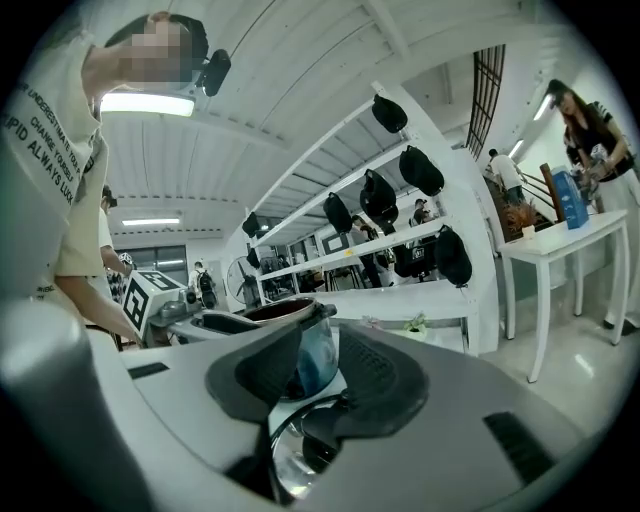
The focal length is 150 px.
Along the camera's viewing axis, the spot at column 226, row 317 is 0.7 feet out.
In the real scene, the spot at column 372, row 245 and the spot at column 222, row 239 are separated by 16.4 feet, point to point.
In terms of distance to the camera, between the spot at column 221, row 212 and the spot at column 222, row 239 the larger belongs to the spot at column 222, row 239.
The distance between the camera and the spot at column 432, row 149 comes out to 1.7 feet.
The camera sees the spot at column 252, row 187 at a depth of 9.6 feet.
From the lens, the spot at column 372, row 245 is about 2.6 feet away.
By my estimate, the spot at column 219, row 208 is 9.9 feet from the camera.
